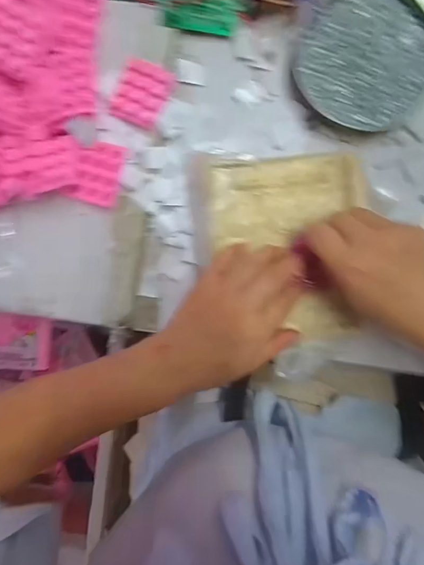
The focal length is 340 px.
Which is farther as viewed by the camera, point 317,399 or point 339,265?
point 317,399

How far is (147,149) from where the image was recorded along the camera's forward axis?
0.33 meters

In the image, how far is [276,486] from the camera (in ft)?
0.82

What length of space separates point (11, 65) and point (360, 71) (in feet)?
1.04

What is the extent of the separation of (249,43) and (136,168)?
0.17 metres

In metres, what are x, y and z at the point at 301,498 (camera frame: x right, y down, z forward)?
(0.063, 0.150, 0.241)

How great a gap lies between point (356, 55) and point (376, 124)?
69 millimetres

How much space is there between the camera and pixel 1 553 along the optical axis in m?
0.23

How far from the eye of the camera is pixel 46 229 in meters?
0.34

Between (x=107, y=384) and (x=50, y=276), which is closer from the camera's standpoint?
(x=107, y=384)

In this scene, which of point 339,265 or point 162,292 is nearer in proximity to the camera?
point 339,265

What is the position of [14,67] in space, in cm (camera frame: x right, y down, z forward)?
(-16.6, -18.2, 28.4)

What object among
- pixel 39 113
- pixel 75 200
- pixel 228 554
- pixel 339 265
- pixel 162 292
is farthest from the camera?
pixel 162 292

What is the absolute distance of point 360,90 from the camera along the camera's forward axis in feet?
1.05

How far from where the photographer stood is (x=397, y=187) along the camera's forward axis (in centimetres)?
34.2

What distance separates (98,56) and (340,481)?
16.56 inches

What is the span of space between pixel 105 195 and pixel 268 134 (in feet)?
0.58

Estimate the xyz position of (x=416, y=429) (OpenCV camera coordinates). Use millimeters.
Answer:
(413, 296, 681)

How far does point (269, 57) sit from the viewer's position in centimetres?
32.7

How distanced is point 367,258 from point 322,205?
81mm

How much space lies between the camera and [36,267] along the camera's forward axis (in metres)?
0.35

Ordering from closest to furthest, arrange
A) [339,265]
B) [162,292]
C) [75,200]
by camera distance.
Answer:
[339,265] → [75,200] → [162,292]

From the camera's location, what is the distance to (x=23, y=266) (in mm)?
342
